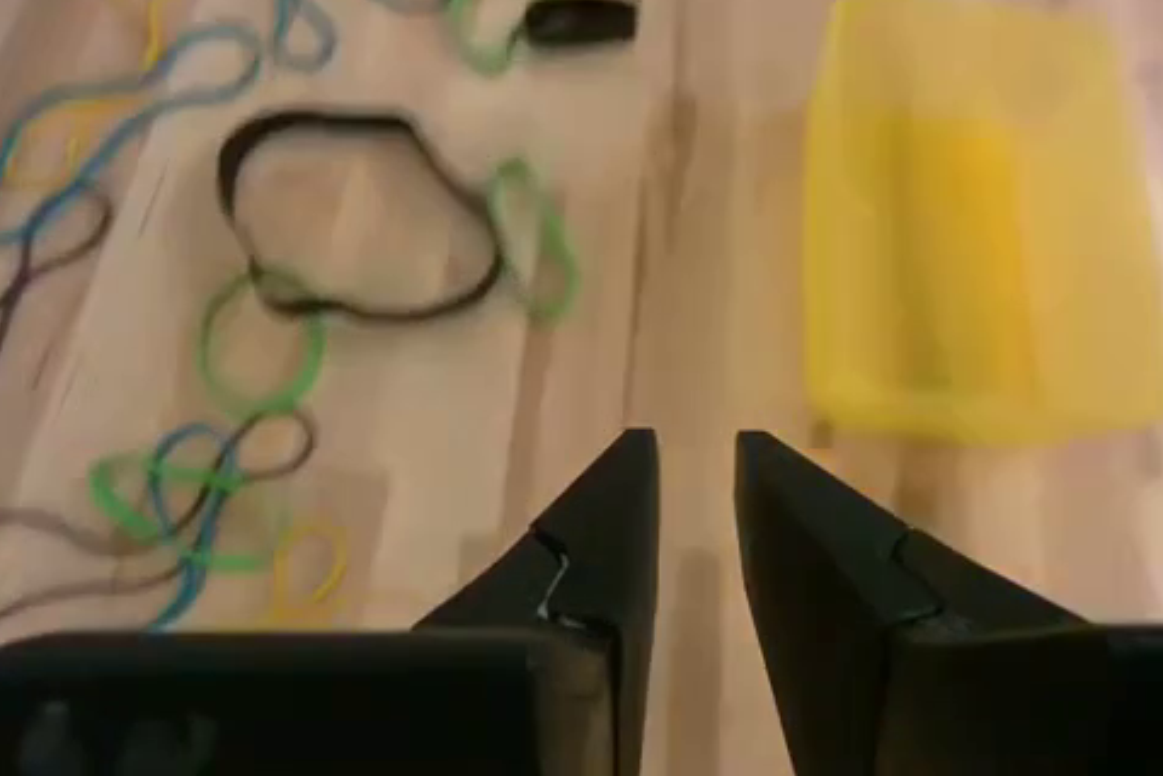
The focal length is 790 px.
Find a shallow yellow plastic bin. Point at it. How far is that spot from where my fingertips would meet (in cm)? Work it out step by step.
Where the fingertips would meet: pixel (715, 472), depth ≈ 10.9 cm
Shallow yellow plastic bin: pixel (989, 331), depth ≈ 35.3 cm
Ahead = object depth − fingertip depth = 35.3 − 10.9 = 24.4 cm
Right of the fingertips ≈ 14.6 cm
Down from the fingertips ≈ -2.1 cm
Distance = √(ahead² + right² + down²) = √(24.4² + 14.6² + (-2.1)²) = 28.5 cm
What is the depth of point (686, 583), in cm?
29.9
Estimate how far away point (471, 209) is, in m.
0.350
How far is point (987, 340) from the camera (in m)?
0.350
